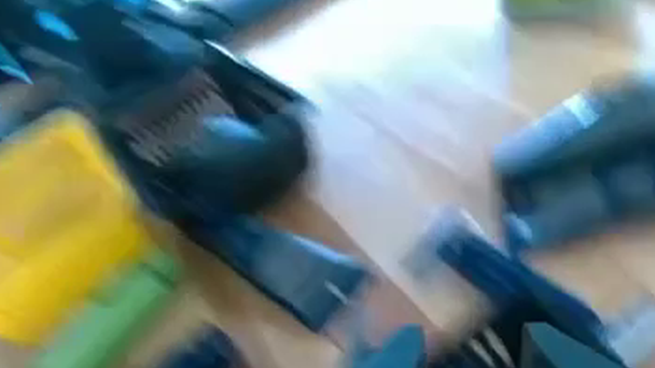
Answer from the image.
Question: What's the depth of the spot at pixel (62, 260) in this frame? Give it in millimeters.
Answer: The depth of the spot at pixel (62, 260) is 355mm.

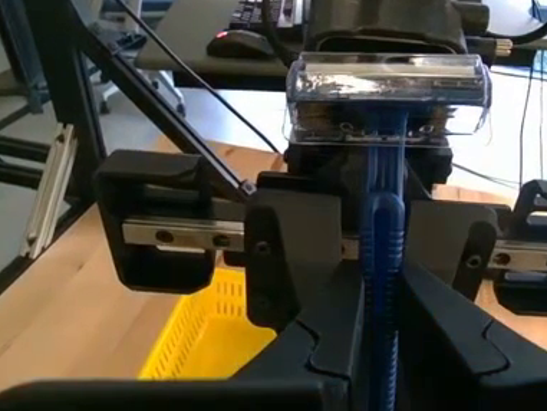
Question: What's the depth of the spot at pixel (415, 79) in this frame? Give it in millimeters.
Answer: The depth of the spot at pixel (415, 79) is 97mm.

